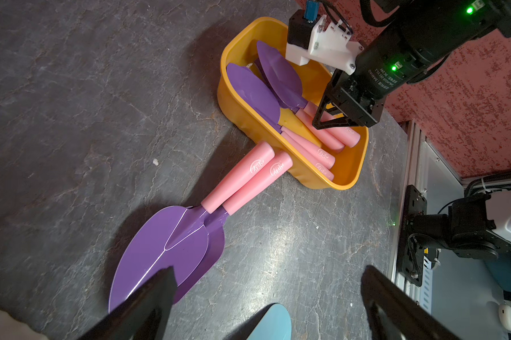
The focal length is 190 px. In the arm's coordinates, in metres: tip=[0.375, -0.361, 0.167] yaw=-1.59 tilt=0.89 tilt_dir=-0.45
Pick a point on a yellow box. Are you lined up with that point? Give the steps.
Yellow box: at (267, 30)
Spot straight below the gripper: (206, 253)
Error right in the image ≈ 0.050 m
Error up in the image ≈ 0.291 m
Image right, in the arm's axes = (cos(yaw), sin(yaw)) = (cos(-1.59), sin(-1.59)) = (-0.019, -1.000)
Image up, in the arm's axes = (-sin(yaw), cos(yaw)) = (1.000, -0.019)
Move = error right × image right + error up × image up = 0.050 × (-0.019, -1.000) + 0.291 × (1.000, -0.019) = (0.290, -0.056) m
Goal = tip + move = (0.375, -0.361) + (0.290, -0.056) = (0.665, -0.417) m
Distance to move = √(0.290² + (-0.056)²) = 0.295 m
Lined up (within 0.02 m)? 0.295 ≥ 0.02, so no
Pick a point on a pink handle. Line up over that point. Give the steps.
Pink handle: at (254, 161)
Spot straight below the gripper: (206, 253)
Error right in the image ≈ 0.036 m
Error up in the image ≈ 0.096 m
Image right, in the arm's axes = (cos(yaw), sin(yaw)) = (cos(-1.59), sin(-1.59)) = (-0.019, -1.000)
Image up, in the arm's axes = (-sin(yaw), cos(yaw)) = (1.000, -0.019)
Move = error right × image right + error up × image up = 0.036 × (-0.019, -1.000) + 0.096 × (1.000, -0.019) = (0.095, -0.038) m
Goal = tip + move = (0.375, -0.361) + (0.095, -0.038) = (0.470, -0.399) m
Distance to move = √(0.095² + (-0.038)²) = 0.102 m
Lined up to begin with (within 0.02 m)? 0.102 ≥ 0.02, so no
